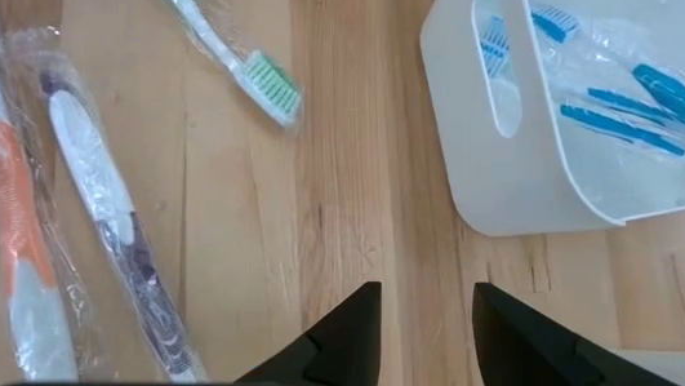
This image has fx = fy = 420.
Query: Along the approach axis, how far is the toothbrush at pixel column 40, row 328 ahead of the jaws? Measure in mm. Number only.
Result: 22
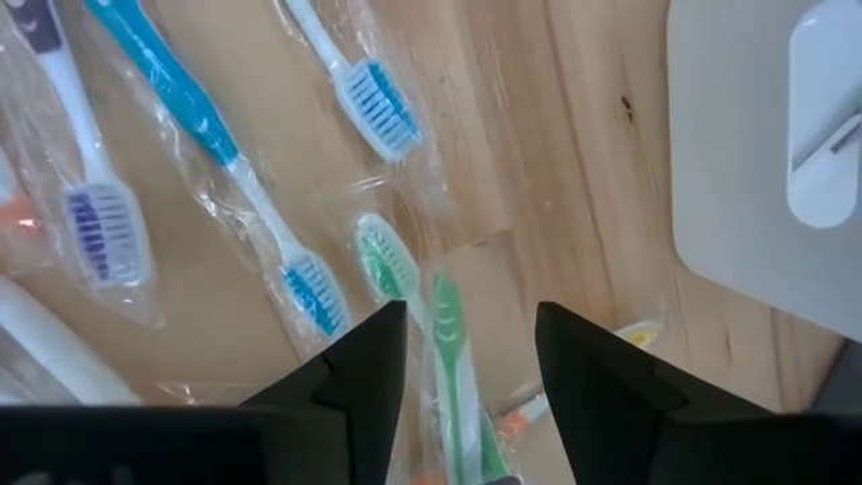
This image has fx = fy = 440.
Query: Along the approach axis, how far is the brush at pixel column 375, row 105 ahead of the jaws? Measure in mm. Number only.
Result: 48
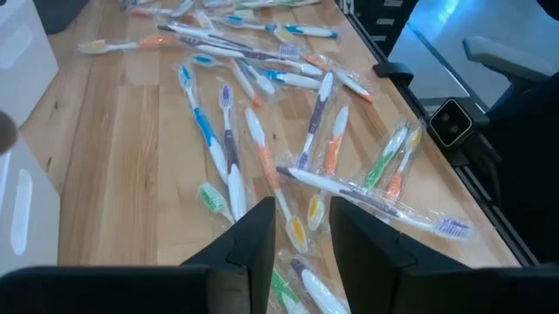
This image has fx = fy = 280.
Query: Along the approach axis, how far is the toothbrush at pixel column 293, row 225 ahead of the jaws? Measure in mm. Number only.
Result: 110
